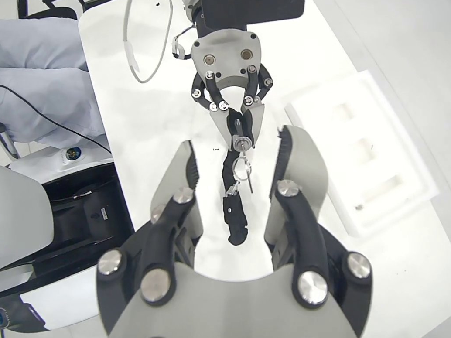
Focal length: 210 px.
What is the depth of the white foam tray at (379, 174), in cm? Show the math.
Physical size ~ 31.3 cm
Edges: (326, 83), (397, 220)
Size in pixels = sqrt((397 - 326)**2 + (220 - 83)**2) = 154 px
Depth = focal length * physical size / size in pixels = 210 * 31.3 / 154 = 42.7 cm
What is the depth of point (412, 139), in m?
1.101
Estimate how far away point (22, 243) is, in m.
0.322
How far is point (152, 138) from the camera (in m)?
0.453
